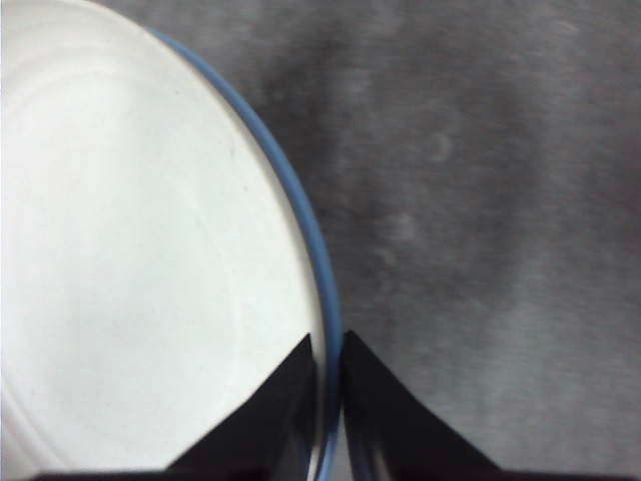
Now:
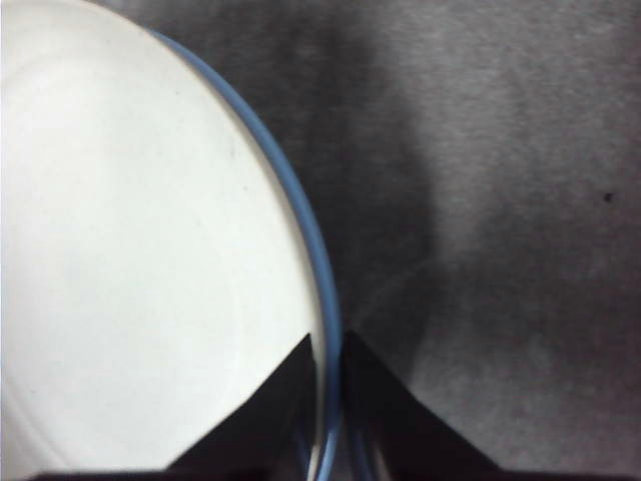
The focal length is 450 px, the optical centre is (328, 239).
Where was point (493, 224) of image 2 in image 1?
hidden
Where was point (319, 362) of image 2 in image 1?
moved
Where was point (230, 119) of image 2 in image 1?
moved
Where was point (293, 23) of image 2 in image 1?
hidden
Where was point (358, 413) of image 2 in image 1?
on the gripper
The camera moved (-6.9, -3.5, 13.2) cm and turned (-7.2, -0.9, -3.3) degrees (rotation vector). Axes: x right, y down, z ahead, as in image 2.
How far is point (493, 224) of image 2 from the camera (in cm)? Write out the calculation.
Same point in image 1: hidden, so can't triangulate
Depth ≈ 12.9 cm
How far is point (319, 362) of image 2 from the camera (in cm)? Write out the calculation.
Same point in image 1: it moved, so can't triangulate
Depth ≈ 12.0 cm
